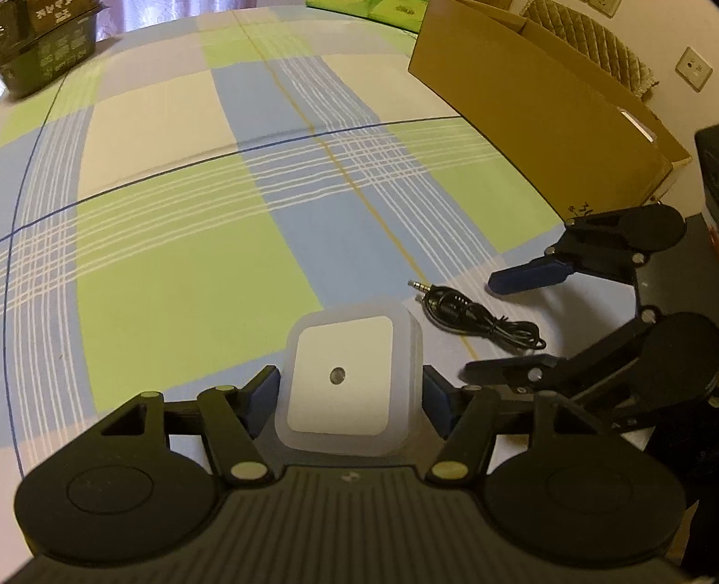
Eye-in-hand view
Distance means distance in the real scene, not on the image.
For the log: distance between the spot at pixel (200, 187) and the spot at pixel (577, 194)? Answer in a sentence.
I get 33.3 cm.
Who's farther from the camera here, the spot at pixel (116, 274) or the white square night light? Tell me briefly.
The spot at pixel (116, 274), by depth.
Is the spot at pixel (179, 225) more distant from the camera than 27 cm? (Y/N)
N
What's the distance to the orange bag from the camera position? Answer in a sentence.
No orange bag in view, so I can't say.
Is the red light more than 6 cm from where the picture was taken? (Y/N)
There isn't a red light in this view.
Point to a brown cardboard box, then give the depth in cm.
(542, 110), 26.6 cm
